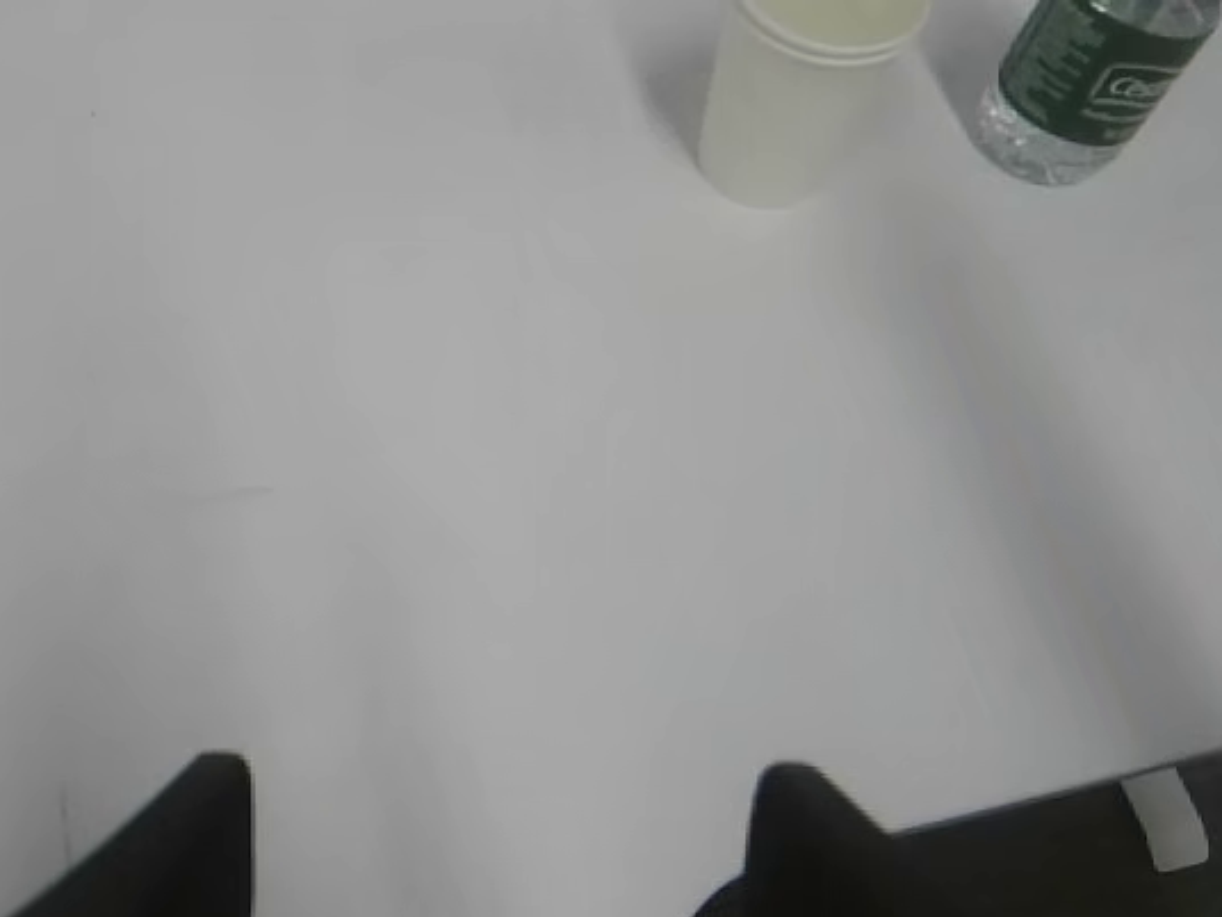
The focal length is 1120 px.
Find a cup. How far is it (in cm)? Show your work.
Pixel: (792, 99)
Edges: (712, 76), (868, 109)
Span in pixels = √((868 - 712)² + (109 - 76)²) = 159 px
True span ≈ 5.7 cm
Depth = focal length · true span / span in pixels = 1120 · 5.7 / 159 = 40.2 cm
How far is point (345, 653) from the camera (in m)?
0.342
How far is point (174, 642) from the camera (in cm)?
33.9
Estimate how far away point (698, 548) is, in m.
0.369
